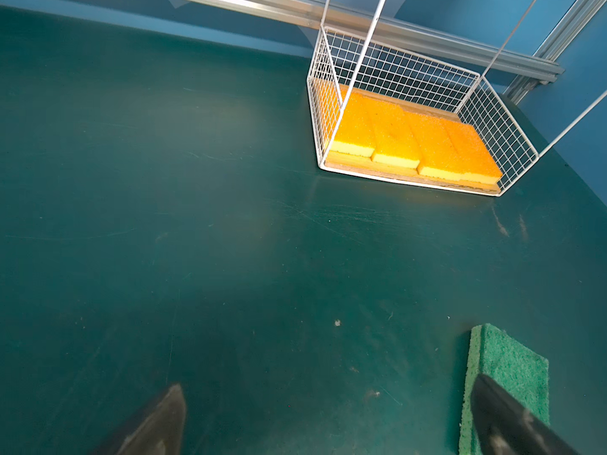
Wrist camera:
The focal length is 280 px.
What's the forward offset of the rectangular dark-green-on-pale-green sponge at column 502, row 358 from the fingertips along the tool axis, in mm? For the fingertips to be even with the rectangular dark-green-on-pale-green sponge at column 502, row 358, the arm must advance 117mm.
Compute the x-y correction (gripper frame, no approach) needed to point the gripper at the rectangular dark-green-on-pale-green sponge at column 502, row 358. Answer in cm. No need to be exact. Aligning the claw with the rectangular dark-green-on-pale-green sponge at column 502, row 358 in the end effector's frame takes 16cm to the right and 14cm down.
